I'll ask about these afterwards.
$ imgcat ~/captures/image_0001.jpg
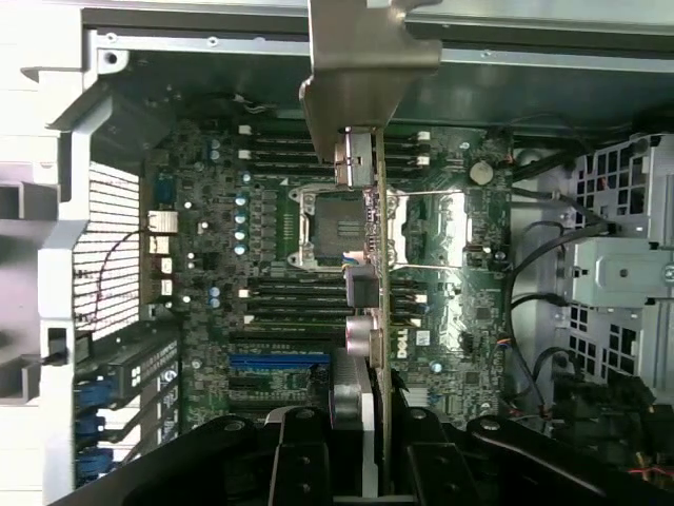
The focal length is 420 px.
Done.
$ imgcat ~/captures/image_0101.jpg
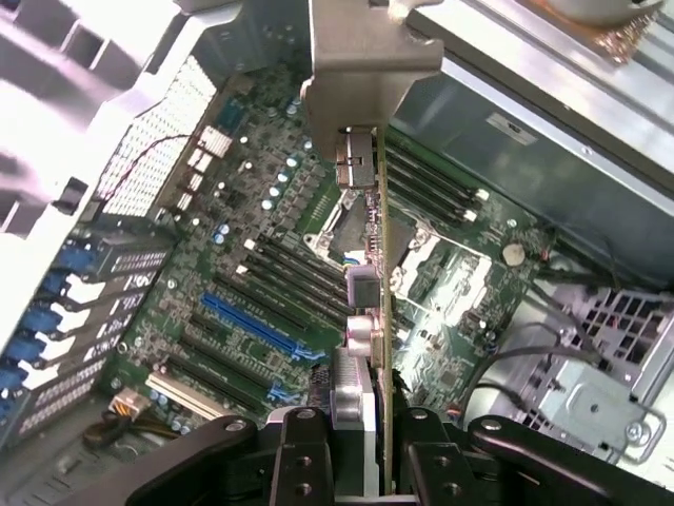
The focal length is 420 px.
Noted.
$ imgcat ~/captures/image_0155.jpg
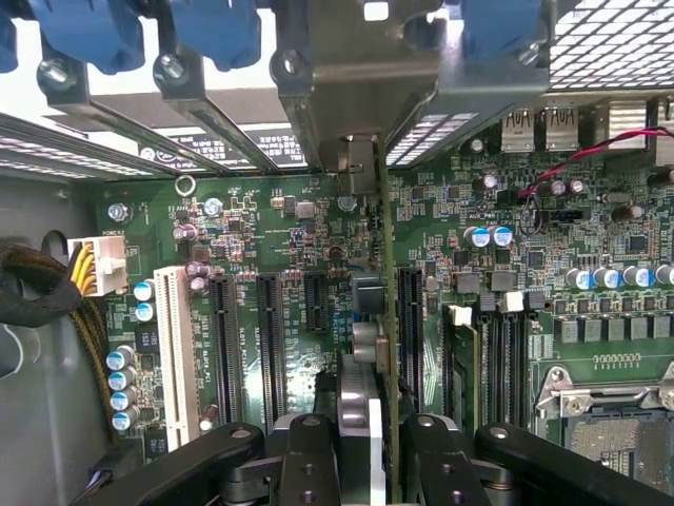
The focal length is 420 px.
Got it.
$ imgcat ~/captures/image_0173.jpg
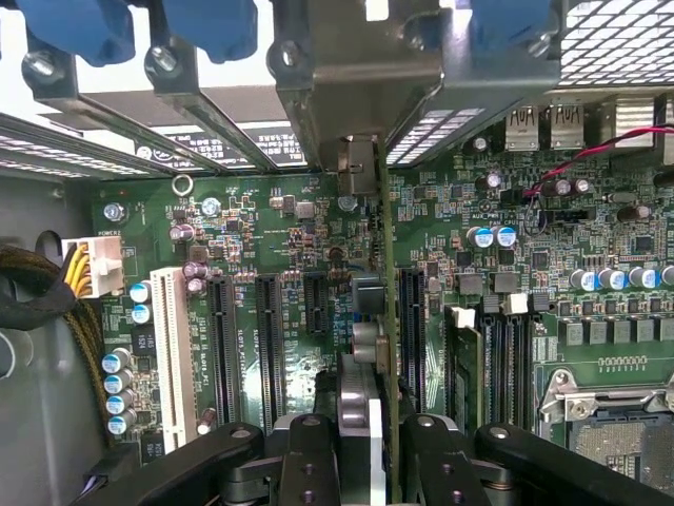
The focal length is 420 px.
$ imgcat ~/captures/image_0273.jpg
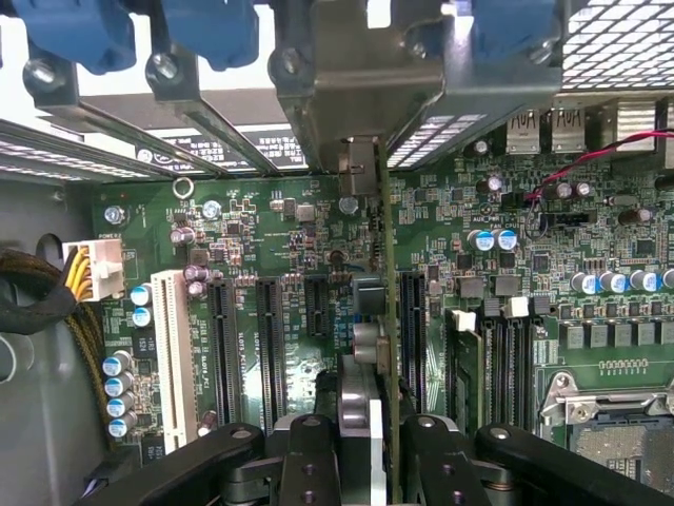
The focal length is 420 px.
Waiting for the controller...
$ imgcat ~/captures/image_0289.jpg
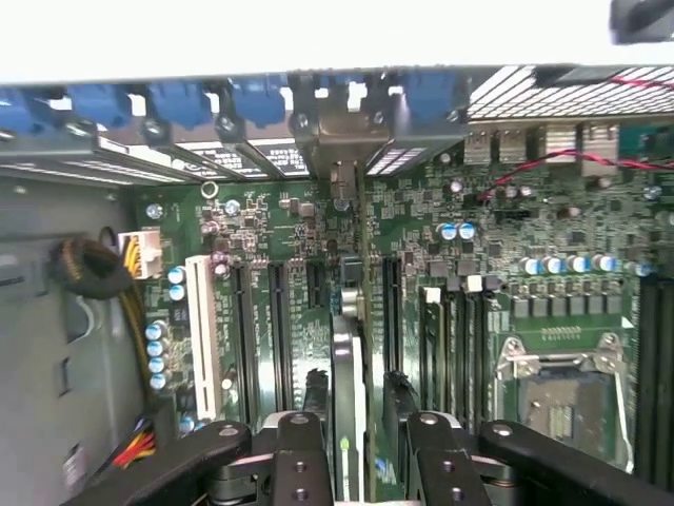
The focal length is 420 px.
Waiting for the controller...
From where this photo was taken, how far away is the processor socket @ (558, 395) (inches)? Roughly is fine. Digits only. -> 9
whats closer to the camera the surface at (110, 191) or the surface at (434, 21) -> surface at (434, 21)
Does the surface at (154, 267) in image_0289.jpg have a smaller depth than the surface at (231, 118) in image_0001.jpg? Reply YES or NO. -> YES
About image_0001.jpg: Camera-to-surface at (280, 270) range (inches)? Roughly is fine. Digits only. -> 14
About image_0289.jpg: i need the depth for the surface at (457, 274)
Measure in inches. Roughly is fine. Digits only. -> 9
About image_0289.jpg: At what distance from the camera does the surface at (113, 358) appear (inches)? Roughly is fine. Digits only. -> 8
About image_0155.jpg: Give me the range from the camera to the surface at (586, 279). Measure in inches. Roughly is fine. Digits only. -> 7
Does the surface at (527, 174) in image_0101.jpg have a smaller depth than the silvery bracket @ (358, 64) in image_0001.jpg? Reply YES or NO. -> NO
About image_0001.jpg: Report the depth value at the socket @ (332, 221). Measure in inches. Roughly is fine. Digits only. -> 14
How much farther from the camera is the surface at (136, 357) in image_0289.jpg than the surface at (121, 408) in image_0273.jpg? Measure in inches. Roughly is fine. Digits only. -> 2
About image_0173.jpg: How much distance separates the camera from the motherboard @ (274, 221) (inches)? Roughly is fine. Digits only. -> 7
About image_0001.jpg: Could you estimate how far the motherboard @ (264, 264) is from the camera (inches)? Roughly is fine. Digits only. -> 14
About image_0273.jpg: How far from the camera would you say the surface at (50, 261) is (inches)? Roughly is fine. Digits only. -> 6
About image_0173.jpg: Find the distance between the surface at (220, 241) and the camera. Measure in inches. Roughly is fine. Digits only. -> 7
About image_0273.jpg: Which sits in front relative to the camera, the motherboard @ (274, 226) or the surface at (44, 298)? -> surface at (44, 298)
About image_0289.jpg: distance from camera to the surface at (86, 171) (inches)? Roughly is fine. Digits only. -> 6
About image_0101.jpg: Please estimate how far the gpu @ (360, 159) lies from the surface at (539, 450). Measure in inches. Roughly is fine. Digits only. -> 3
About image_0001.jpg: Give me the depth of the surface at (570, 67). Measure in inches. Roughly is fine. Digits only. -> 8
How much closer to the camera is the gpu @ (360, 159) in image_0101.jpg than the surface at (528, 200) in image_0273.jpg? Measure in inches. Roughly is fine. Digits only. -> 2
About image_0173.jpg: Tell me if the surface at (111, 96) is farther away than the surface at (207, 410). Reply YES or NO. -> NO
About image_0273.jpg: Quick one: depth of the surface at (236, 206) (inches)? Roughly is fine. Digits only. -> 7
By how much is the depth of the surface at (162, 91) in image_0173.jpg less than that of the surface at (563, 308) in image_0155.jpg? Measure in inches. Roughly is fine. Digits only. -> 5
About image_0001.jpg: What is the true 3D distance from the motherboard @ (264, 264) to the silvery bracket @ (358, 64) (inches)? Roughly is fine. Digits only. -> 11
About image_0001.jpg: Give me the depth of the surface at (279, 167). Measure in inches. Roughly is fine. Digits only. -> 14
